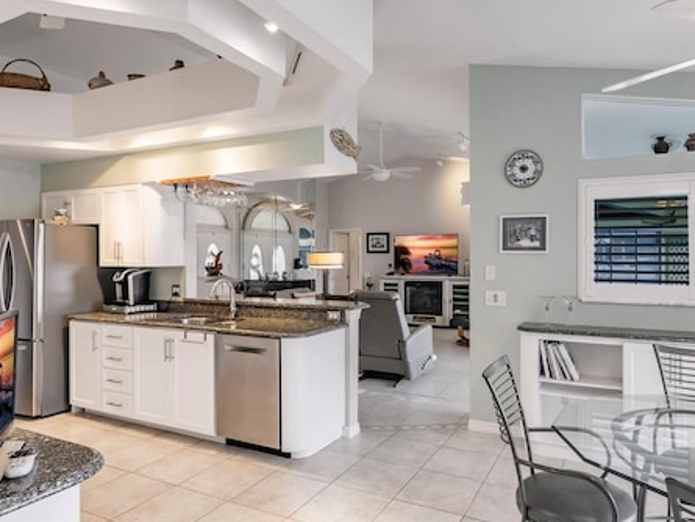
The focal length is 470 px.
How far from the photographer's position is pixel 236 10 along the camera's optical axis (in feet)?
8.13

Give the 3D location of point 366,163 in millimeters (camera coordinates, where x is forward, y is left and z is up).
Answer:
(9770, -422, 2010)

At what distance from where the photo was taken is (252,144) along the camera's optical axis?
13.5ft

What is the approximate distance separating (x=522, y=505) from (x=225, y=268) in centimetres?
454

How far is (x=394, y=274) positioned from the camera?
972 centimetres

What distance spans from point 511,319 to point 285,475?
2047 mm

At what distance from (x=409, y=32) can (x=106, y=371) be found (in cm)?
367

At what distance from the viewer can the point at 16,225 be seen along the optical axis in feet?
14.6

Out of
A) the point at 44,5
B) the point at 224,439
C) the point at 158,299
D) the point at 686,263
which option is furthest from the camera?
the point at 158,299

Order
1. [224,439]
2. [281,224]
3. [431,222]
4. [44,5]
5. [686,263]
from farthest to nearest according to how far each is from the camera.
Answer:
[431,222] > [281,224] > [224,439] > [686,263] > [44,5]

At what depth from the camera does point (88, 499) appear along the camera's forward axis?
2.94m

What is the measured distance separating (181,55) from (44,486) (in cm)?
418

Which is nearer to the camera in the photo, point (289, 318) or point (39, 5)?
point (39, 5)

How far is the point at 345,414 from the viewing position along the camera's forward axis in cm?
382

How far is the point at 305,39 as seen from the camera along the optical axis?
2208 mm

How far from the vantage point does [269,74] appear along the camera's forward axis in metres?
2.79

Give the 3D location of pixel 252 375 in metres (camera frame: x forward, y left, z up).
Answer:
(3.47, 0.66, -0.82)

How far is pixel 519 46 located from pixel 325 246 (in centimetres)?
750

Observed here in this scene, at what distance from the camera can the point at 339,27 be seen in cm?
229

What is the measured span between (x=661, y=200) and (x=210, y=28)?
310 centimetres

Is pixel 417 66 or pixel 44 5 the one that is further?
pixel 417 66

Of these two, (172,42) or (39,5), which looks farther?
(172,42)

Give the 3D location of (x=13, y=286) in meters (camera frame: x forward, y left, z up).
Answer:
(4.44, 2.85, -0.22)
